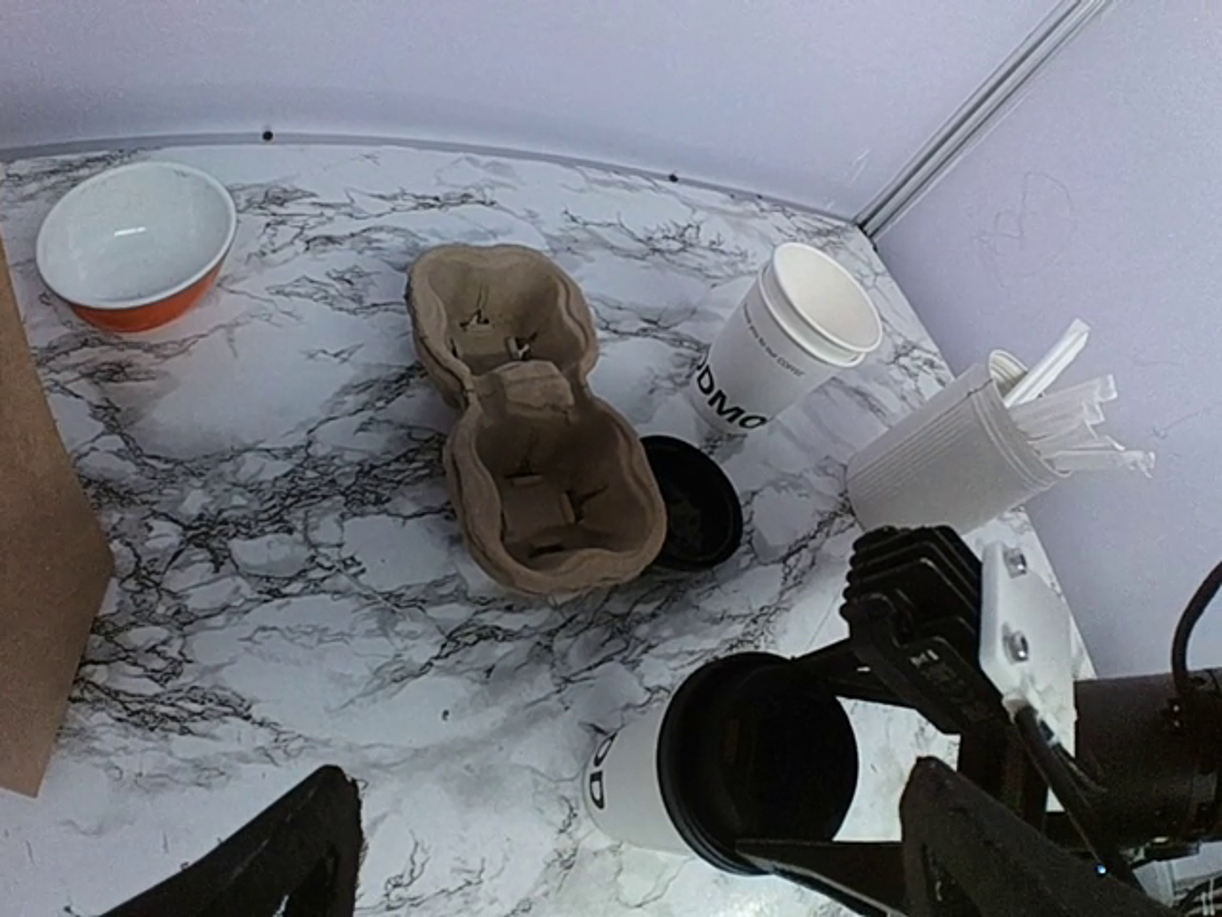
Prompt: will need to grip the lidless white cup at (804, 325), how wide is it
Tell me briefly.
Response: Roughly 7.3 cm.

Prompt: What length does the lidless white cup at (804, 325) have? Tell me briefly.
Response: Maybe 13.9 cm.

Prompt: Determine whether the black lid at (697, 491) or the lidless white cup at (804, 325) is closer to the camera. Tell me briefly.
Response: Looks like the lidless white cup.

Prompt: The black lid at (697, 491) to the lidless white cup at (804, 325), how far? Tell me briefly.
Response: Around 12.6 cm.

